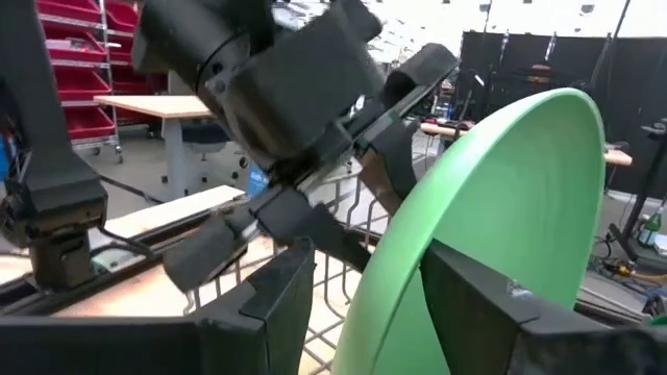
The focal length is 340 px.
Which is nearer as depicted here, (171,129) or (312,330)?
(312,330)

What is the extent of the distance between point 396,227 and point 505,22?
4.41 m

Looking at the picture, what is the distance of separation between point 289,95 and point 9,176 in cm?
39.5

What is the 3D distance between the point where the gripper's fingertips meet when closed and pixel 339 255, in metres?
0.06

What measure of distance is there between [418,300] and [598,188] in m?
0.12

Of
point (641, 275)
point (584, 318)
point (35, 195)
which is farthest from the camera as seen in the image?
point (641, 275)

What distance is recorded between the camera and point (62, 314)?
37.9 centimetres

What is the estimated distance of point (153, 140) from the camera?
3.85m

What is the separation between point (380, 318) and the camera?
86 millimetres

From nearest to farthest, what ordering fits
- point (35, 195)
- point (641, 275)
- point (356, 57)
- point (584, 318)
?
point (584, 318), point (356, 57), point (35, 195), point (641, 275)

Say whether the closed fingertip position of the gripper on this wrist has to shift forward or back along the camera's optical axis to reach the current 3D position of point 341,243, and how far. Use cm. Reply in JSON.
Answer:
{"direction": "forward", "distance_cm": 6.1}

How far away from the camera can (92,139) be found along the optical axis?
2995 mm

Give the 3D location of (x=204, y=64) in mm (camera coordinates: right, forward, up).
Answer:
(-67, 170, 63)

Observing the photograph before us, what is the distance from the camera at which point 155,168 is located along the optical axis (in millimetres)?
3079

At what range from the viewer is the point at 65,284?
38.6 cm

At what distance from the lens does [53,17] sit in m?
2.65

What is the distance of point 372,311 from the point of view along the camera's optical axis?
0.293 feet

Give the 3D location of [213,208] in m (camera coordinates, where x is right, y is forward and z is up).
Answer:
(-0.237, 0.649, -0.041)

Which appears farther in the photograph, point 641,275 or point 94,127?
point 94,127

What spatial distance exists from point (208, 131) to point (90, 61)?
136.7cm

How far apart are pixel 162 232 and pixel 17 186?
8.76 inches

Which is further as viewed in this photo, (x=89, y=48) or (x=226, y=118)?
(x=89, y=48)

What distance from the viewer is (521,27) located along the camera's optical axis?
3.59 meters

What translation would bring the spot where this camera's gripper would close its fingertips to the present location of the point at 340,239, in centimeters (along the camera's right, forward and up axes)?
(-0.8, 6.0, -0.7)

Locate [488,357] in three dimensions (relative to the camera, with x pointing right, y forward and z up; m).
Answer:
(0.030, 0.066, -0.034)

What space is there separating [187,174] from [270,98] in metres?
2.59

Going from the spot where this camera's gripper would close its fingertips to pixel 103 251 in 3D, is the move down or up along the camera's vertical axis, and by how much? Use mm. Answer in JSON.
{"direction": "down", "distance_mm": 61}
